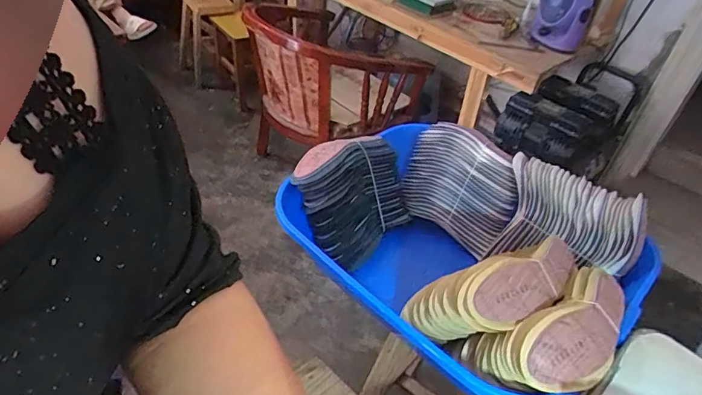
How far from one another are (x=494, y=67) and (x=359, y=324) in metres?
0.900

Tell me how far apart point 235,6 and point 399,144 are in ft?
5.530

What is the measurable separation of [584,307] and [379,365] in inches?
20.15

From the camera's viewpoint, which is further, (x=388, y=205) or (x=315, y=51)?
(x=315, y=51)

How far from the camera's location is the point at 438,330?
766 mm

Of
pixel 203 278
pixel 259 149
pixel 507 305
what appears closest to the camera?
pixel 203 278

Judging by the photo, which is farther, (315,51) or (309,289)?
(309,289)

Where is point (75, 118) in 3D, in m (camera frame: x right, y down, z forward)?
(-0.108, -0.031, 0.186)

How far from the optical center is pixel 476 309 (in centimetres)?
67.2

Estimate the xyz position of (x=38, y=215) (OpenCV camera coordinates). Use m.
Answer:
(-0.120, 0.007, 0.183)

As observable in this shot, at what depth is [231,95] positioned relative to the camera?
2.486 m

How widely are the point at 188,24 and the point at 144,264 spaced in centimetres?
257.2

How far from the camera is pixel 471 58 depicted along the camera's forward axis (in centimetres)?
149.9

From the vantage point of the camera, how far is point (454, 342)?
76.6 centimetres

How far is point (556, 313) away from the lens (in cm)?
63.5

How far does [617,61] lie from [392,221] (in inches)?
38.11

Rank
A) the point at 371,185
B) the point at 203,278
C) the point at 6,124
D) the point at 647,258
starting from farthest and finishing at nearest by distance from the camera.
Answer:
the point at 371,185, the point at 647,258, the point at 203,278, the point at 6,124

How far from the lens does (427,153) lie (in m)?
1.024

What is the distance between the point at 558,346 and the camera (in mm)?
611

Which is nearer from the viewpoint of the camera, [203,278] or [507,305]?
[203,278]

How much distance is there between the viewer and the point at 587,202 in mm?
824

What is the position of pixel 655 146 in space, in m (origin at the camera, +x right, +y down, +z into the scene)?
(1.036, -0.174, 1.619)

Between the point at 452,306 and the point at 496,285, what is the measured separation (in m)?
0.085
